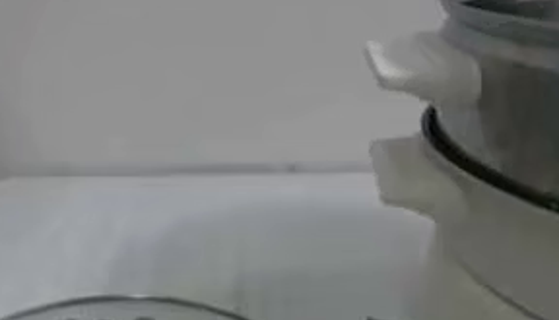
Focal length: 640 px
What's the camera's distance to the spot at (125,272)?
49.8cm
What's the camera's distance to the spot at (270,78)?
66.3cm
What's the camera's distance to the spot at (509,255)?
29.8cm
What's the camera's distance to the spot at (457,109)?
31.6cm
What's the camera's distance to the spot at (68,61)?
64.8cm
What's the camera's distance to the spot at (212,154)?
69.0cm
